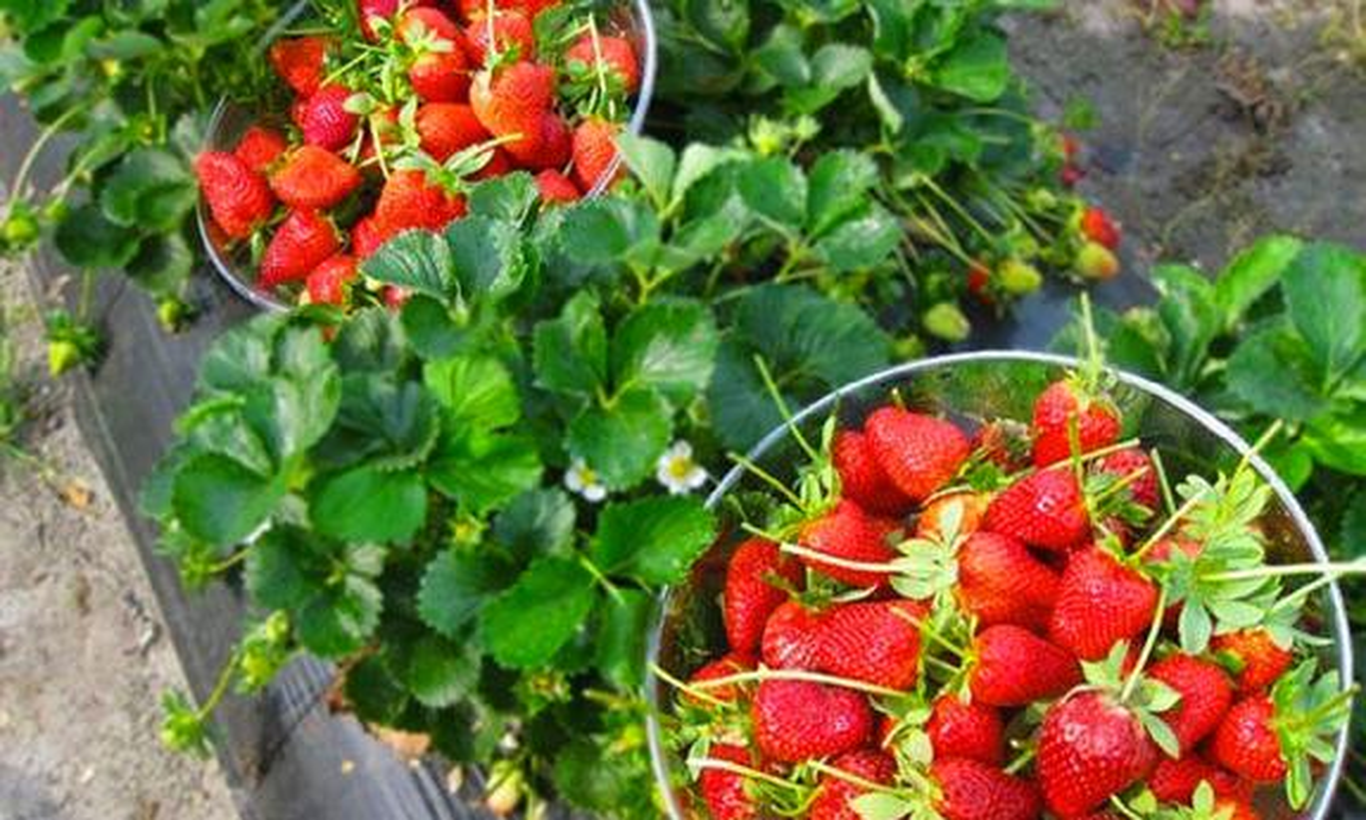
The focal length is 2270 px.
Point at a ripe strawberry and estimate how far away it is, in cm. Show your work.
Position in the image: (1091, 752)
Edges: (1048, 806), (1124, 707)
Size in pixels = √((1124 − 1048)² + (806 − 707)²) = 125 px
Real size ≈ 3.9 cm
Distance from the camera = focal length × real size / size in pixels = 2270 × 3.9 / 125 = 70.8 cm
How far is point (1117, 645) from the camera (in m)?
0.716
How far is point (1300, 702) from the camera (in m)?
0.729
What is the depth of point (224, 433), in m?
0.848
